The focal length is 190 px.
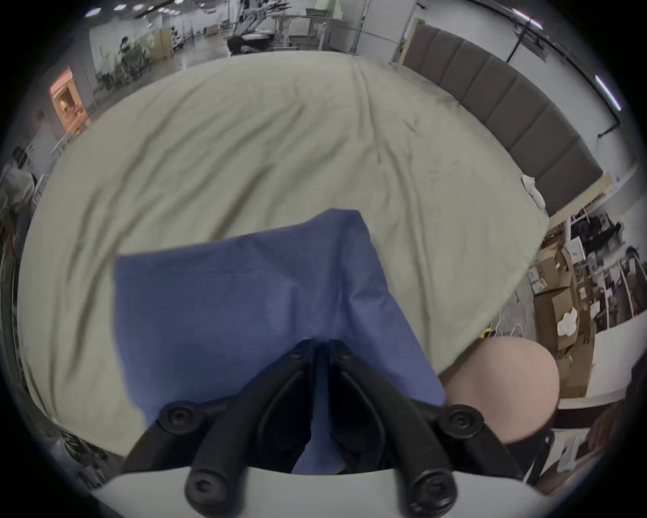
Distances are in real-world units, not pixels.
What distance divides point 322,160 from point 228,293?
0.166 metres

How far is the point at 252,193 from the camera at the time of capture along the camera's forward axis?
163 millimetres

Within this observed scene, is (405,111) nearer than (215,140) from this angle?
No

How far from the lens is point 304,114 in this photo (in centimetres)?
22.5

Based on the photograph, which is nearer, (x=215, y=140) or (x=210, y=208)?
(x=210, y=208)

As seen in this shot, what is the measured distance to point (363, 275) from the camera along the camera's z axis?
13.0 centimetres

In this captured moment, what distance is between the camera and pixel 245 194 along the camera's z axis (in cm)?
16.1

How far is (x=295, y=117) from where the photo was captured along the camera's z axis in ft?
0.719

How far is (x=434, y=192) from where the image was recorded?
21.5 centimetres

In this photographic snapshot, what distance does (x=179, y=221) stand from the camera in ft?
0.461

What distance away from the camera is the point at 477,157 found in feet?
1.021

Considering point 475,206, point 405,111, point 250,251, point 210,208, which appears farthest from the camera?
point 405,111

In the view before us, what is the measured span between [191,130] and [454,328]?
0.409 metres

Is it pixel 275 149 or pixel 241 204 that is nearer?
pixel 241 204

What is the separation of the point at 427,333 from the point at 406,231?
0.102 m

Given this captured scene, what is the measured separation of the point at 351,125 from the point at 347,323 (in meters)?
0.263

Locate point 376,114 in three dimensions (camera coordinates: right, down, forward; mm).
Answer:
(93, -255, 264)

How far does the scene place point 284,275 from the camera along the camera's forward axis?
123mm

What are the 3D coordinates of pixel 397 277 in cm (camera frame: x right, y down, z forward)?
(6.6, 1.5, 16.2)

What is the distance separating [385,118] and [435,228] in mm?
225

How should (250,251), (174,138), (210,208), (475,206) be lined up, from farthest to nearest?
(475,206)
(174,138)
(210,208)
(250,251)

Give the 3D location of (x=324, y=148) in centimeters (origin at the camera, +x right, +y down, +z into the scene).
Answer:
(0.1, -13.0, 20.1)

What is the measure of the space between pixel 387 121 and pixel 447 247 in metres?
0.237
